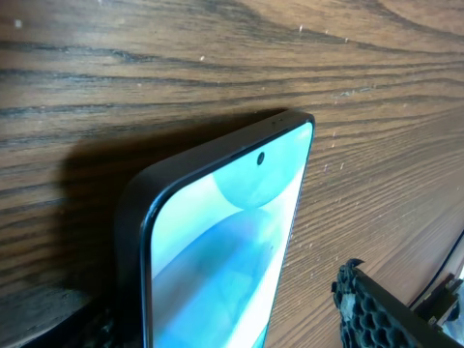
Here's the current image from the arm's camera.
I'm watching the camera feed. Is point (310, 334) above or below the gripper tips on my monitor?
Point (310, 334) appears below the gripper tips in the image.
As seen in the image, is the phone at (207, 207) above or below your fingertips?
The phone at (207, 207) appears above the fingertips in the image.
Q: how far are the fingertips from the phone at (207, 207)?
It's 3.6cm.
